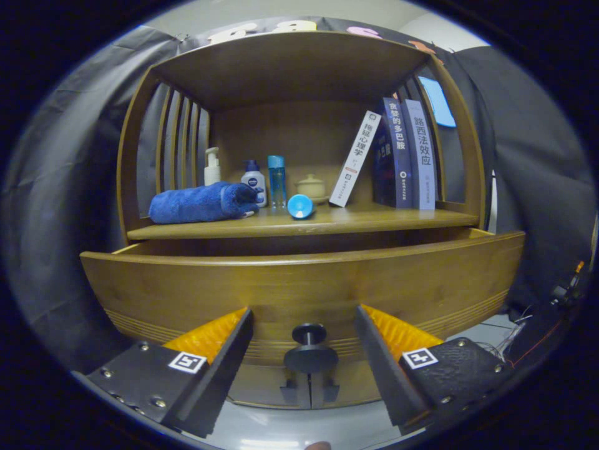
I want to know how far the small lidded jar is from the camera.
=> 17.7 inches
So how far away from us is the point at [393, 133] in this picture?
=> 12.8 inches
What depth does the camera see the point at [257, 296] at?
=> 5.5 inches
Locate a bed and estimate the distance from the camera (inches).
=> no bed visible
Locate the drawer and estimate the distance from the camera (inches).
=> [299, 294], 5.5 inches
